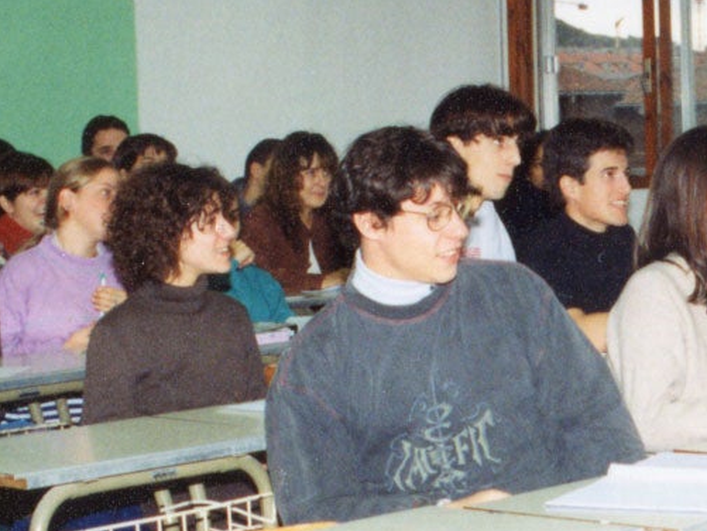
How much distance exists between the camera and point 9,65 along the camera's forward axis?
24.4 feet

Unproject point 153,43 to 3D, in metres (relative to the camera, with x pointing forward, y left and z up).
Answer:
(7.90, 0.77, 0.87)

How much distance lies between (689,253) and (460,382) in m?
0.57

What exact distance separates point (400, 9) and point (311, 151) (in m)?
2.11

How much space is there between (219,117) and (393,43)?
1062 mm

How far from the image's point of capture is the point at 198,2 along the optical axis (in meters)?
8.05

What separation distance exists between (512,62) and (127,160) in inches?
140

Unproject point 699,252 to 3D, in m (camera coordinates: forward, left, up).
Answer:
(3.36, -0.59, 0.02)

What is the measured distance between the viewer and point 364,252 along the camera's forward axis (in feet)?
10.2

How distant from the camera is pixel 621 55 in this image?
889cm

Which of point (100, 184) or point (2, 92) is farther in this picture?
point (2, 92)

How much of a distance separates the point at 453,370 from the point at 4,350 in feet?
8.15

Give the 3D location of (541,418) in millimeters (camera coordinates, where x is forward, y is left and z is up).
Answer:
(3090, -294, -240)

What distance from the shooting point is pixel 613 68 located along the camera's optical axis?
8.94 m

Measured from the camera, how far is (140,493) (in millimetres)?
4272

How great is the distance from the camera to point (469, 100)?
4.53 m

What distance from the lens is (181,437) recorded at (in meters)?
3.57

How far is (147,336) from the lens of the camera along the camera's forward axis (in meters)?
4.14

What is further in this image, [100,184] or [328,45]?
[328,45]

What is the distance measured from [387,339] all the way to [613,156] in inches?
77.0
